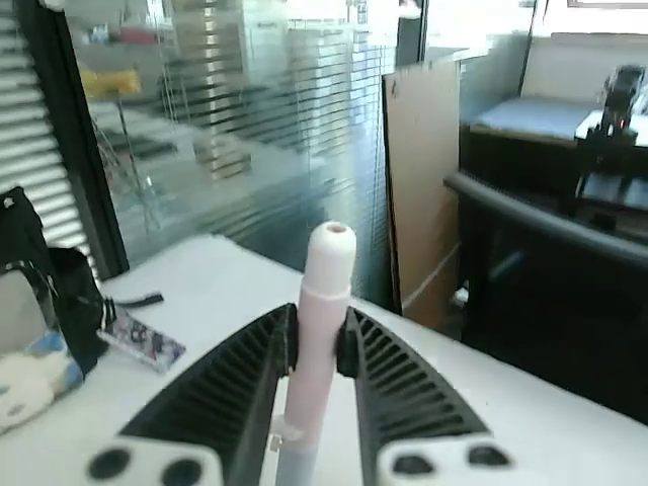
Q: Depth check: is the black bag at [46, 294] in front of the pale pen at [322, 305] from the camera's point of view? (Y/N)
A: N
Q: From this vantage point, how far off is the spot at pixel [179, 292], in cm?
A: 71.6 centimeters
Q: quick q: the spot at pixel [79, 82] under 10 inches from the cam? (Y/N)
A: N
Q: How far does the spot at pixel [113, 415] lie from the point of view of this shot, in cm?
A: 50.7 centimeters
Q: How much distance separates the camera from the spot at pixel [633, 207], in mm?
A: 1260 millimeters
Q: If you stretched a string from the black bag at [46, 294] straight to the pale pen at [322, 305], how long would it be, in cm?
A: 48.6 centimeters
